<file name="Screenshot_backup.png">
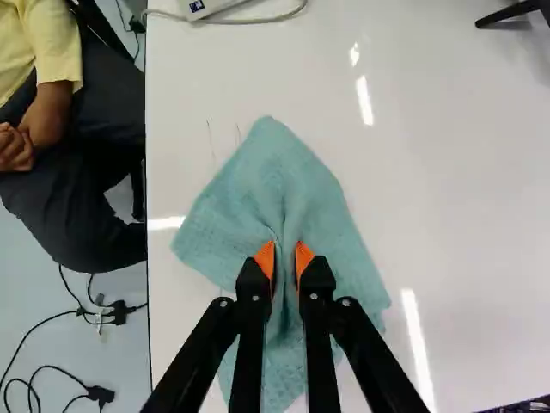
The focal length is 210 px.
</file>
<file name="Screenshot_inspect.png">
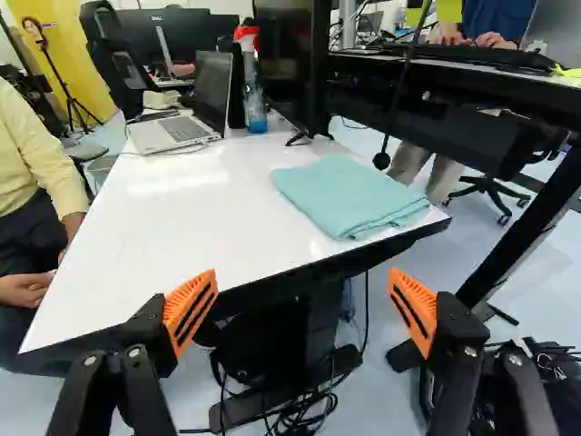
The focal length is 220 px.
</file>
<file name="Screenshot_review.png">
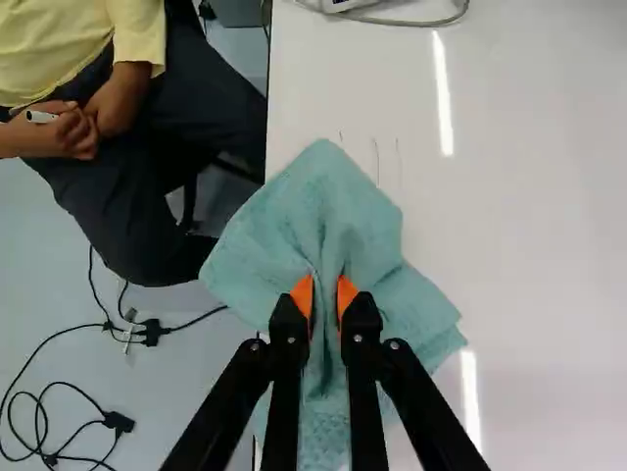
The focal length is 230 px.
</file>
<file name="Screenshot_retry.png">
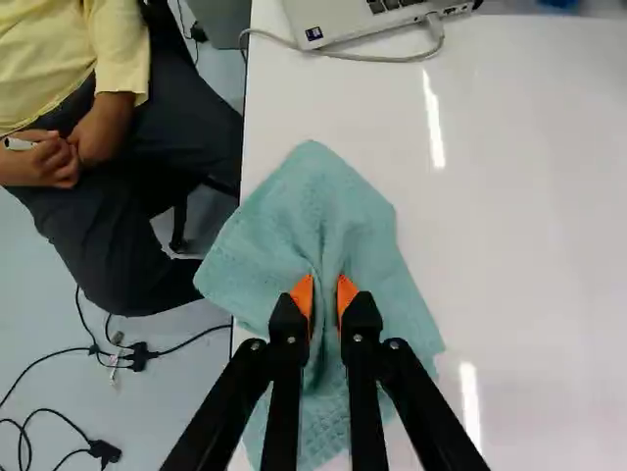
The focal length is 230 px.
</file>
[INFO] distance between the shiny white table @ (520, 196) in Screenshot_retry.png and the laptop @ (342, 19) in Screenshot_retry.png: 0.282 m
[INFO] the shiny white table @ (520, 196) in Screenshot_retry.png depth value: 0.227 m
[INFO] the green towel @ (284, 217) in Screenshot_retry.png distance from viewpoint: 0.202 m
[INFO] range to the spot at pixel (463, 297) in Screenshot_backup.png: 0.197 m
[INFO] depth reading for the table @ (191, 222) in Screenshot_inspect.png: 0.356 m
